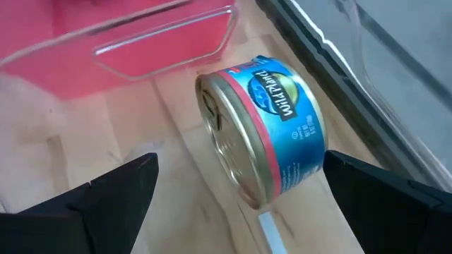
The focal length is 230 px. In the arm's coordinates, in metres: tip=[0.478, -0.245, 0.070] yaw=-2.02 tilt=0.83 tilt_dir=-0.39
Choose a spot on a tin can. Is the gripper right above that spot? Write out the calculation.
Tin can: pixel (259, 108)
Going straight down, the gripper lands at: (246, 163)
Offset right in the picture ≈ 0.006 m
Offset up in the picture ≈ 0.020 m
Picture right, in the arm's axes = (cos(yaw), sin(yaw)) = (cos(-2.02), sin(-2.02)) = (-0.434, -0.901)
Picture up, in the arm's axes = (-sin(yaw), cos(yaw)) = (0.901, -0.434)
Move = offset right · picture right + offset up · picture up = 0.006 · (-0.434, -0.901) + 0.020 · (0.901, -0.434) = (0.015, -0.014) m
New position = tip + move = (0.478, -0.245) + (0.015, -0.014) = (0.493, -0.259) m
Distance to move = √(0.015² + (-0.014)²) = 0.021 m
Lined up (within 0.02 m)? 0.021 ≥ 0.02, so no
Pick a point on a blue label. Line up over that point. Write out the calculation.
Blue label: pixel (277, 94)
Going straight down, the gripper lands at: (246, 163)
Offset right in the picture ≈ 0.015 m
Offset up in the picture ≈ 0.027 m
Picture right, in the arm's axes = (cos(yaw), sin(yaw)) = (cos(-2.02), sin(-2.02)) = (-0.434, -0.901)
Picture up, in the arm's axes = (-sin(yaw), cos(yaw)) = (0.901, -0.434)
Move = offset right · picture right + offset up · picture up = 0.015 · (-0.434, -0.901) + 0.027 · (0.901, -0.434) = (0.018, -0.025) m
New position = tip + move = (0.478, -0.245) + (0.018, -0.025) = (0.496, -0.270) m
Distance to move = √(0.018² + (-0.025)²) = 0.031 m
Lined up before moving (within 0.02 m)? 0.031 ≥ 0.02, so no
